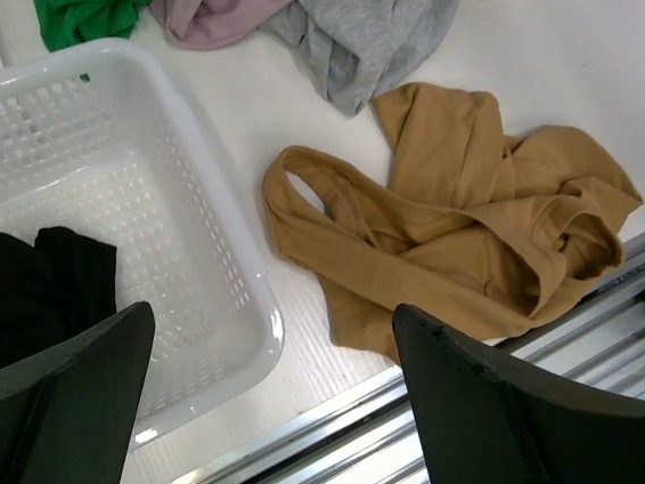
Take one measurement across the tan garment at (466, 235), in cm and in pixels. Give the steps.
True span ≈ 25.3 cm
Edge pixels: (387, 93), (521, 334)
Span in pixels = √((521 − 387)² + (334 − 93)²) = 276 px
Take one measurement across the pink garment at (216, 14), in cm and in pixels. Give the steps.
True span ≈ 11.7 cm
Edge pixels: (153, 14), (270, 14)
Span in pixels = 270 − 153 = 117 px
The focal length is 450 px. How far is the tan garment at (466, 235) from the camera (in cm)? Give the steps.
Distance from the camera = focal length × true span ÷ span in pixels = 450 × 25.3 ÷ 276 = 41.2 cm
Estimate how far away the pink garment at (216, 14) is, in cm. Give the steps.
Distance from the camera = focal length × true span ÷ span in pixels = 450 × 11.7 ÷ 117 = 45.0 cm
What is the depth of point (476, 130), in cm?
41.9
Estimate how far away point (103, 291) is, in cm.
34.5
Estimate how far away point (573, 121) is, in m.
0.466
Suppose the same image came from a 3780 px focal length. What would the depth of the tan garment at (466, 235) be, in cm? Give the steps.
Distance from the camera = focal length × true span ÷ span in pixels = 3780 × 25.3 ÷ 276 = 346.5 cm
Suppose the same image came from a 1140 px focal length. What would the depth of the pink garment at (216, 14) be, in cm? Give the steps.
Distance from the camera = focal length × true span ÷ span in pixels = 1140 × 11.7 ÷ 117 = 114.0 cm
